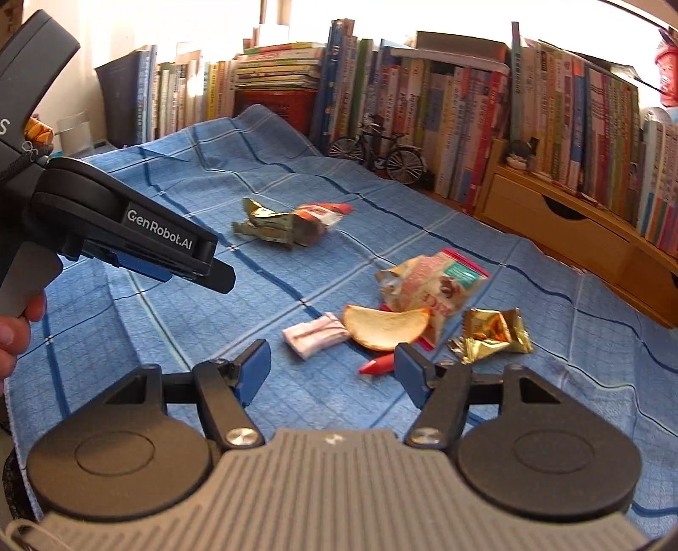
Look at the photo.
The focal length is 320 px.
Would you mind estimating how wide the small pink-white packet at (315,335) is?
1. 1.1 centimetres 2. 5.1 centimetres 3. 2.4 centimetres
3. 2.4 centimetres

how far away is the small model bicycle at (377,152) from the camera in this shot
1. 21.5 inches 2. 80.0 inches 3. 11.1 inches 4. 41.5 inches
1. 21.5 inches

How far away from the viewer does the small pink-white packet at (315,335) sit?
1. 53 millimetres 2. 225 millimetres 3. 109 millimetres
2. 225 millimetres

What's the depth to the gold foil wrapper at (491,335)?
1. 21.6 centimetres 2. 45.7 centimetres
1. 21.6 centimetres

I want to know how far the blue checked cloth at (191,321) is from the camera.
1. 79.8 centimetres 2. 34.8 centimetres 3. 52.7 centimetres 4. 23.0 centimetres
4. 23.0 centimetres

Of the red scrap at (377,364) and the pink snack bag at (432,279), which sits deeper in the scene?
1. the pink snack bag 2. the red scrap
1. the pink snack bag

